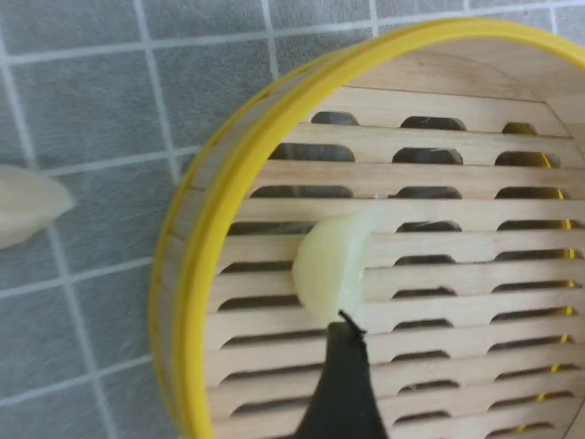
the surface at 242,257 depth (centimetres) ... 19.5
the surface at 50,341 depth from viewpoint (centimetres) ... 20.3
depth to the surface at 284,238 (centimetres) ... 20.2
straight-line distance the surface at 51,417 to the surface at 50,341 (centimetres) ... 3.0
